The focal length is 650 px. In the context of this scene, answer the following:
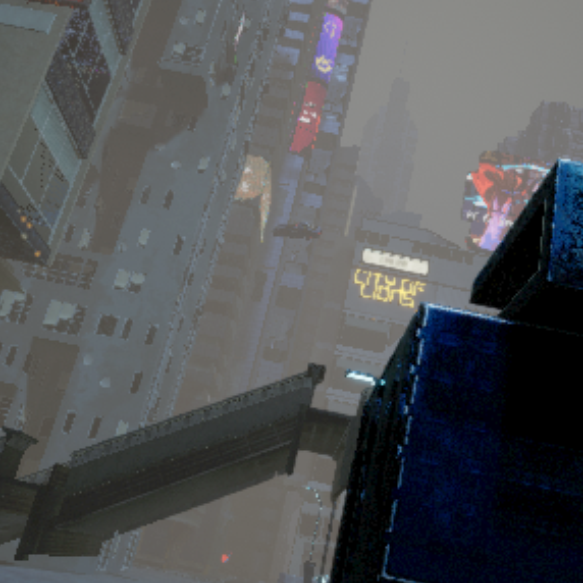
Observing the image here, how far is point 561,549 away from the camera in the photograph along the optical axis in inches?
74.8

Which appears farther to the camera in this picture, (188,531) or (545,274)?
(188,531)

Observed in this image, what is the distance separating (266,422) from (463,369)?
555 inches

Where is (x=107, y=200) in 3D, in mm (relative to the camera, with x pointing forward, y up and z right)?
(46425, 6151, -12876)

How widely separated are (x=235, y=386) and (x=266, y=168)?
25535mm

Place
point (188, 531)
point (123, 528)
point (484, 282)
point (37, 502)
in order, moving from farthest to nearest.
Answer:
point (188, 531)
point (123, 528)
point (37, 502)
point (484, 282)

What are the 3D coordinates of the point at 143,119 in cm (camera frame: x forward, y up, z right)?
(4484, 1135, -988)

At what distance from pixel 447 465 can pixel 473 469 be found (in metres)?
0.08

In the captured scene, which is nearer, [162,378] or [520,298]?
[520,298]

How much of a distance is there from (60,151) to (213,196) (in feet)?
52.0

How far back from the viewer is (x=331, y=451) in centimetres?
1930

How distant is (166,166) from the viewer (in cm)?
4328

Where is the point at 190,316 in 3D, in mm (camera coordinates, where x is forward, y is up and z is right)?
(45547, -1939, -7013)

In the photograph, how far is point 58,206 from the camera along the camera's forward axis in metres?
28.3

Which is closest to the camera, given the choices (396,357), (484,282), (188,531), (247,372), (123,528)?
(396,357)

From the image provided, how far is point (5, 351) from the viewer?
38.1 meters

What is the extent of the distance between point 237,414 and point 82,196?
32.1 m

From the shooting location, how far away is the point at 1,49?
80.7 ft

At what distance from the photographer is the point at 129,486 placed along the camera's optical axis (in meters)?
15.2

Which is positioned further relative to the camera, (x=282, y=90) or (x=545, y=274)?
(x=282, y=90)

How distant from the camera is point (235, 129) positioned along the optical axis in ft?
158

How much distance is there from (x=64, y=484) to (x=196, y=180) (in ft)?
98.8

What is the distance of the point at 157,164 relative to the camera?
1706 inches
